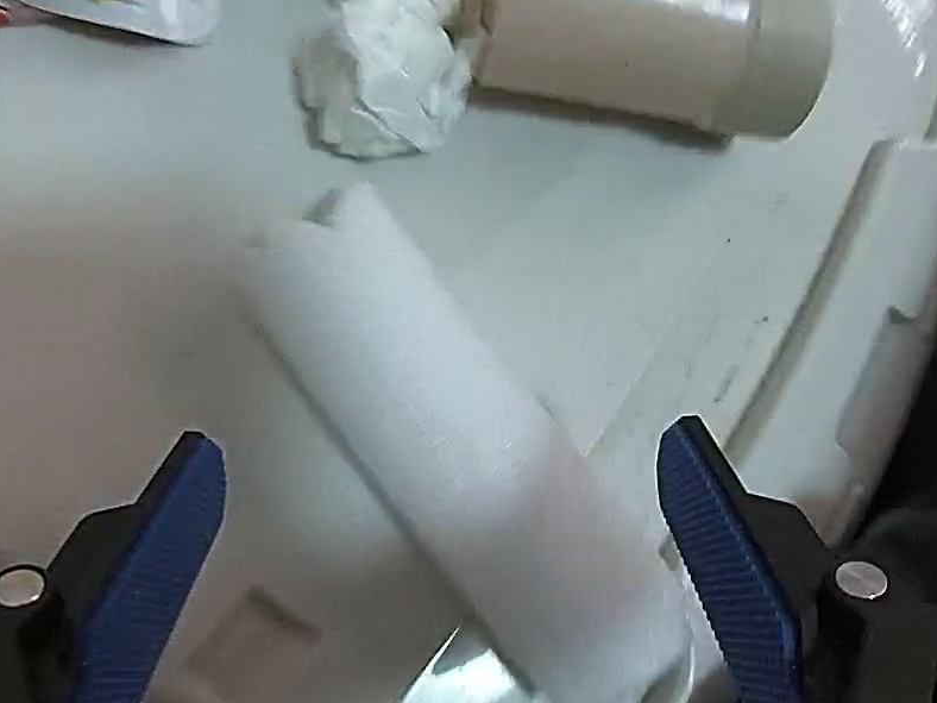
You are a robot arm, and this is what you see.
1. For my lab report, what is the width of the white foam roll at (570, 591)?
~3.7 cm
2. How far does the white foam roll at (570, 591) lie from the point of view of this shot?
~13.5 cm
